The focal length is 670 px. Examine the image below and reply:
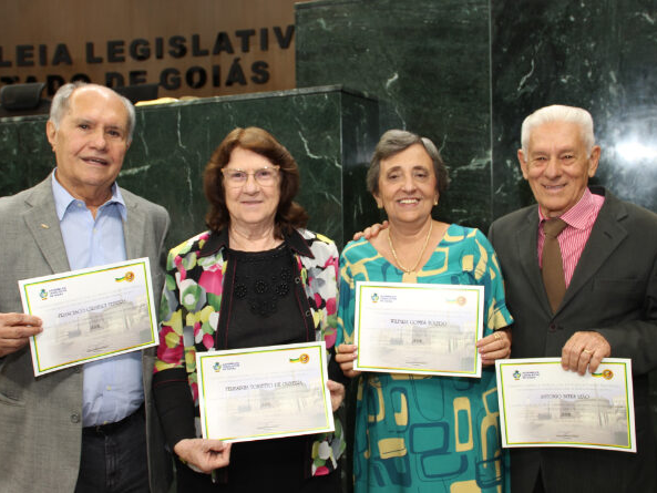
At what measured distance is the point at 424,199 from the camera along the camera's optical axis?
2.06m

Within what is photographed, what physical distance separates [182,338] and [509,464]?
3.53 feet

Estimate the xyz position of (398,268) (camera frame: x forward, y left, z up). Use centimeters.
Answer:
(205, -21, -7)

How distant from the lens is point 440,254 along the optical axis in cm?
203

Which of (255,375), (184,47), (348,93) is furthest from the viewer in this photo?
(184,47)

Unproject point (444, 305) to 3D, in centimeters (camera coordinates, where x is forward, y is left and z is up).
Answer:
(189, -33, -17)

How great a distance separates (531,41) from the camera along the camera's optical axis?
2942mm

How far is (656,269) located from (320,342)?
99 centimetres

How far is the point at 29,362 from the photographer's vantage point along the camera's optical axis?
1.84m

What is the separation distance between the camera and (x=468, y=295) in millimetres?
1878

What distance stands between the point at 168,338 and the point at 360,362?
0.55m

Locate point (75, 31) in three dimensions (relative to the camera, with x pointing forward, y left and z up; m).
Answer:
(6.71, 2.56, 2.17)

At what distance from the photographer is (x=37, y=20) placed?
6.75 meters

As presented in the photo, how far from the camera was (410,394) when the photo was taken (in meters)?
1.99

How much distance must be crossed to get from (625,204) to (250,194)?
113 centimetres

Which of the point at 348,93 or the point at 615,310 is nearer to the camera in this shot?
the point at 615,310

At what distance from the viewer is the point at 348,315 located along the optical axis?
2025 millimetres

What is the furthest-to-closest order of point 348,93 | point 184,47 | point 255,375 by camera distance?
point 184,47 → point 348,93 → point 255,375

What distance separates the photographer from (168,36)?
257 inches

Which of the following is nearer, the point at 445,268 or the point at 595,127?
the point at 445,268

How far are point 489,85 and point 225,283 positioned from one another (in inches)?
66.0

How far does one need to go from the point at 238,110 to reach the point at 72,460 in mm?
1711

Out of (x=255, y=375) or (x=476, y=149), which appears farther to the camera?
(x=476, y=149)
